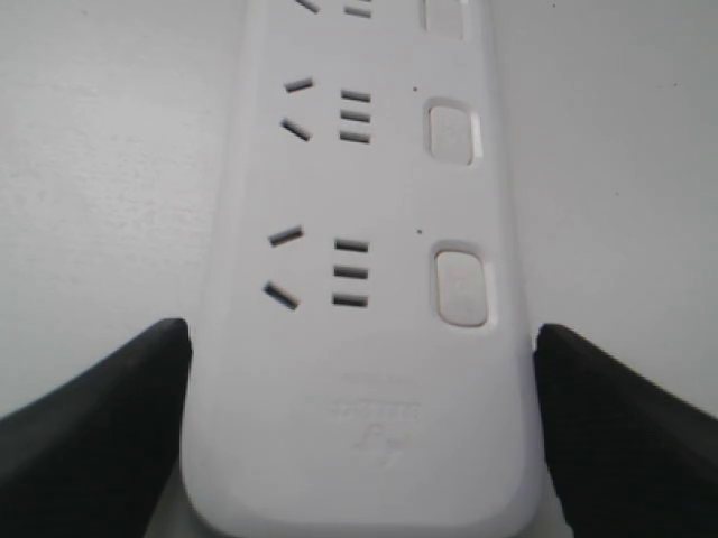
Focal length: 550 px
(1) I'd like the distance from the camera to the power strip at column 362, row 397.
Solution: I'd say 9.6 centimeters.
